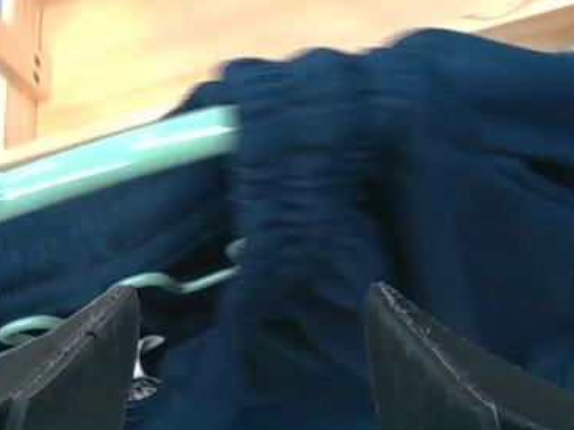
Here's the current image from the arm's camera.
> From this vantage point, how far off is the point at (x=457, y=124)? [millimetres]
about 168 millimetres
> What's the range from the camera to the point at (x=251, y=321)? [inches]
about 7.3 inches
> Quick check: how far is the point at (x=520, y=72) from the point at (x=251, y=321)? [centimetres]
about 10.5 centimetres
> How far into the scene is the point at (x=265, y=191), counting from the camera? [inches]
about 6.0 inches
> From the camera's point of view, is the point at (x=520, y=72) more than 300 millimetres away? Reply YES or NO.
NO
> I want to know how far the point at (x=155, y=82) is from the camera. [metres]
about 0.608 metres
